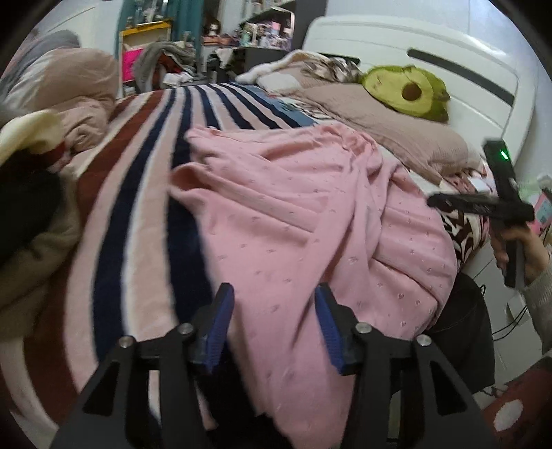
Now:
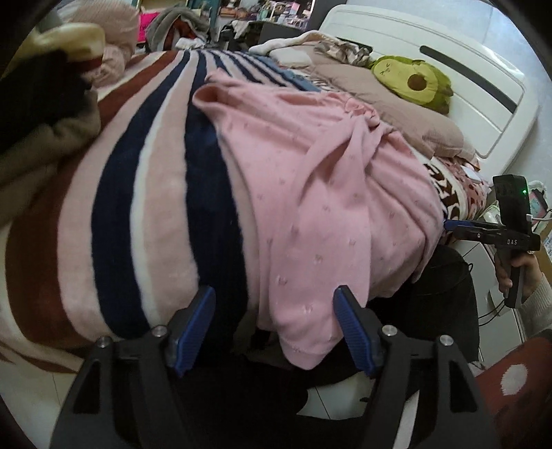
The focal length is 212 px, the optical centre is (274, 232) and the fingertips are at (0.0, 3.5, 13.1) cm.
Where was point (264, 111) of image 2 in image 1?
[250, 194]
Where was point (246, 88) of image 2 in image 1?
[228, 155]
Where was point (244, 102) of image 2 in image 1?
[225, 184]
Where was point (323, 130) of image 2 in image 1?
[322, 198]
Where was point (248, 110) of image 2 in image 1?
[231, 194]
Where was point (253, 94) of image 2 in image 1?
[236, 163]
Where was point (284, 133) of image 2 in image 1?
[275, 224]
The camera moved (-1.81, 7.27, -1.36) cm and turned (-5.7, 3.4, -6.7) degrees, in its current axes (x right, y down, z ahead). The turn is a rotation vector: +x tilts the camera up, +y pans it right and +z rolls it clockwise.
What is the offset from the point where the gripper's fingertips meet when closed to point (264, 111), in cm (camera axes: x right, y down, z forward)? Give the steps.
Same point in image 1: (250, 194)
Lens distortion: too large to triangulate
Depth by eye ≈ 20.2 cm
Right of the camera ≈ -1.0 cm
Down from the camera ≈ -13.2 cm
From the fingertips = (right, down, depth) - fingertips = (-1.0, -13.2, 20.2) - (0.0, 3.5, 13.1) = (-1.0, -16.7, 7.1) cm
Between the fingers? no
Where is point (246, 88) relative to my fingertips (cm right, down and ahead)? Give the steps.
Same point in image 1: (228, 155)
Lens distortion: too large to triangulate
Depth by eye ≈ 22.4 cm
Right of the camera ≈ -3.5 cm
Down from the camera ≈ -18.6 cm
From the fingertips = (right, down, depth) - fingertips = (-3.5, -18.6, 22.4) - (0.0, 3.5, 13.1) = (-3.5, -22.1, 9.3) cm
Between the fingers? no
